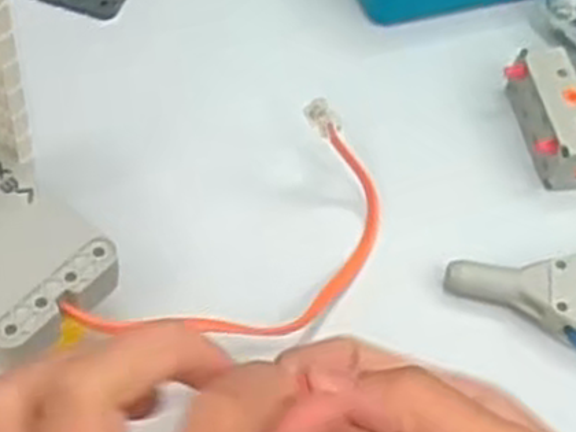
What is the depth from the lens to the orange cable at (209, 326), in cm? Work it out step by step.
Edges: (63, 332), (332, 113)
Real span across the view: about 12.2 cm
Span in the image = sqrt((332 - 63)^2 + (332 - 113)^2) = 347 px
Focal length: about 1030 px
Depth = focal length * real span / span in the image = 1030 * 12.2 / 347 = 36.2 cm
